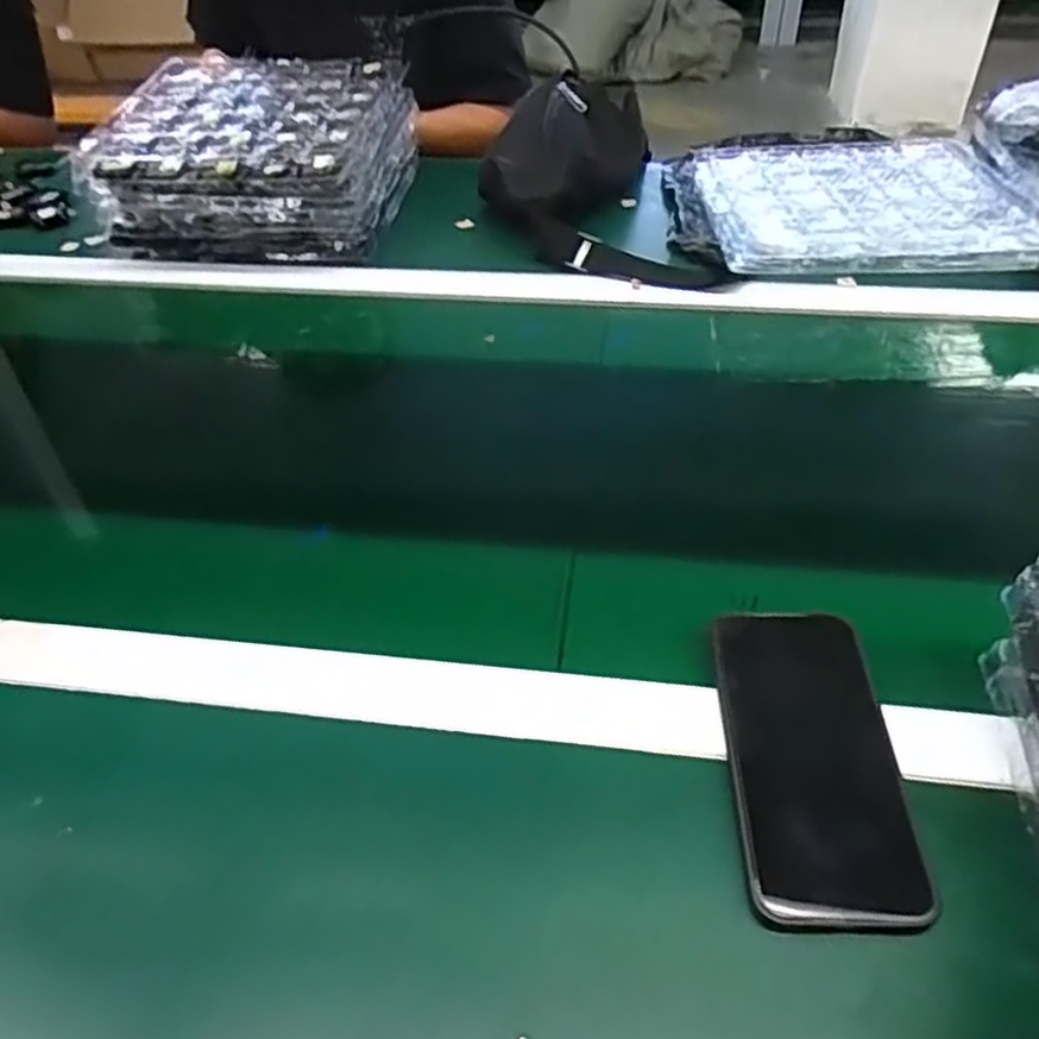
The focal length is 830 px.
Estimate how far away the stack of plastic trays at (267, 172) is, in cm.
87.5
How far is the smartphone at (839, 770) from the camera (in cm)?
40.5
